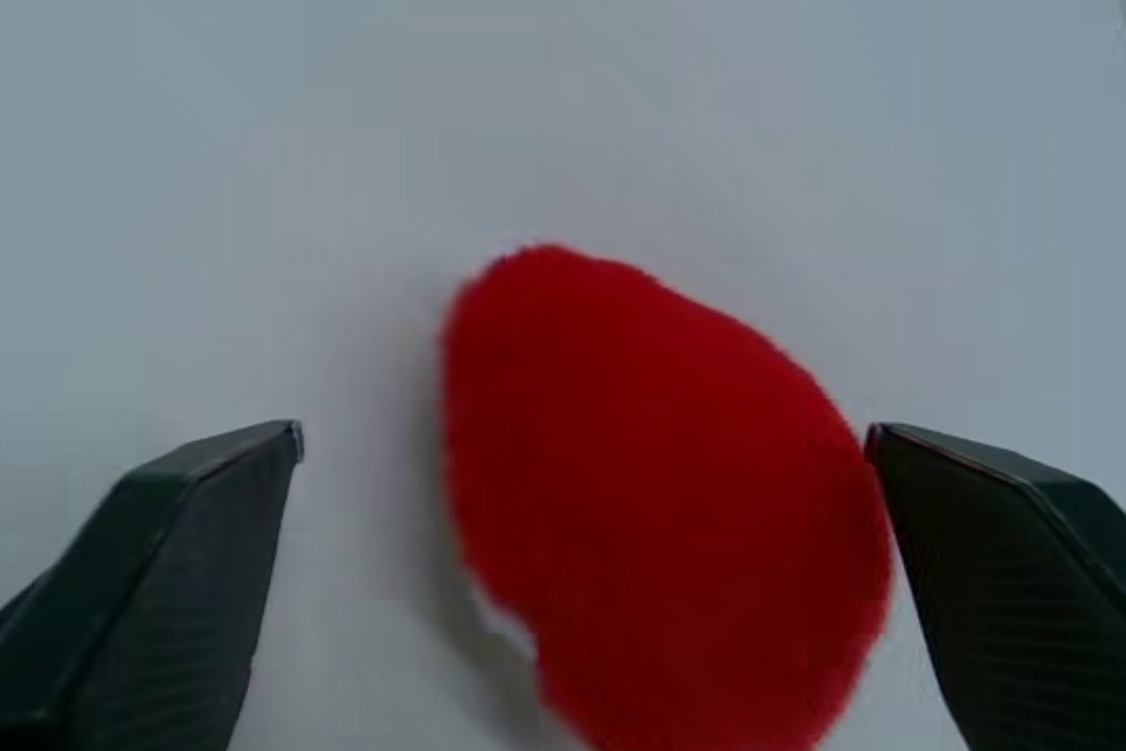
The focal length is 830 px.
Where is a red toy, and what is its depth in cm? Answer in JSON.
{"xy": [663, 510], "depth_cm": 9.3}
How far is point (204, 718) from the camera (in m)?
0.073
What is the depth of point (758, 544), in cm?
9.3
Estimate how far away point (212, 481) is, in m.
0.074
